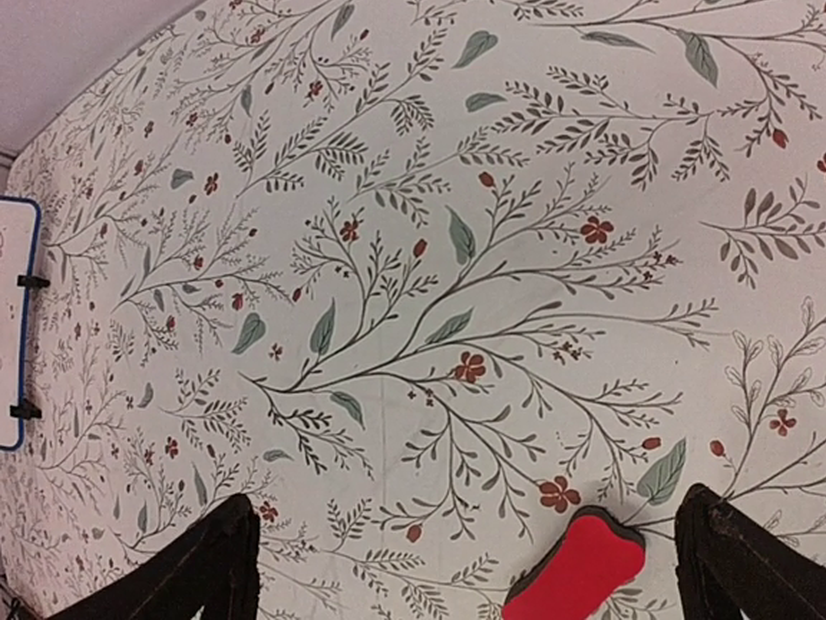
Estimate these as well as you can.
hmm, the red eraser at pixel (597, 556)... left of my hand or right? In this image, the red eraser at pixel (597, 556) sits on the gripper's right.
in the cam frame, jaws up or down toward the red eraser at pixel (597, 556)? In the wrist camera image, pointing straight at the red eraser at pixel (597, 556) requires the gripper to move down.
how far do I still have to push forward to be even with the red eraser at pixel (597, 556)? The fingertips would draw level with the red eraser at pixel (597, 556) after a forward move of 0.049 metres.
